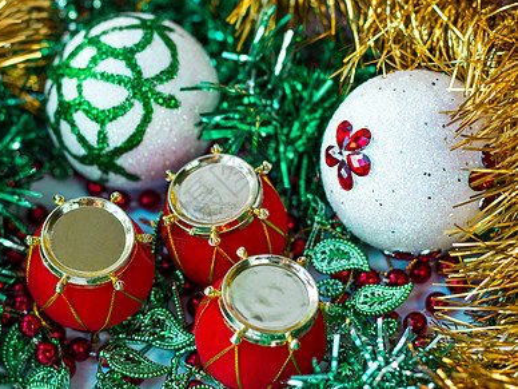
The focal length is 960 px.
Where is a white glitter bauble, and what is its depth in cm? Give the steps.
Location: (399, 163)
Endpoints: (393, 72), (406, 250)
Size in pixels = √((406 − 393)² + (250 − 72)²) = 178 px
Physical size ≈ 7.6 cm
Depth = focal length × physical size / size in pixels = 960 × 7.6 / 178 = 41.0 cm
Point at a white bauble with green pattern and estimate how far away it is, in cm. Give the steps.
Location: (130, 99)
Endpoints: (98, 181), (159, 19)
Size in pixels = √((159 − 98)² + (181 − 19)²) = 173 px
Physical size ≈ 8.2 cm
Depth = focal length × physical size / size in pixels = 960 × 8.2 / 173 = 45.5 cm
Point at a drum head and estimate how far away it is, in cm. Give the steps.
Location: (87, 238)
Endpoints: (43, 243), (134, 231)
Size in pixels = √((134 − 43)² + (243 − 231)²) = 92 px
Physical size ≈ 3.9 cm
Depth = focal length × physical size / size in pixels = 960 × 3.9 / 92 = 40.7 cm
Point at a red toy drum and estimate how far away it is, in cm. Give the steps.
Location: (220, 215)
Endpoints: (171, 255), (270, 167)
Size in pixels = √((270 − 171)² + (255 − 167)²) = 132 px
Physical size ≈ 5.8 cm
Depth = focal length × physical size / size in pixels = 960 × 5.8 / 132 = 42.2 cm
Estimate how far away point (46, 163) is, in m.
0.488
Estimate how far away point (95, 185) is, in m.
0.482
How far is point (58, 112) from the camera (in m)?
0.462
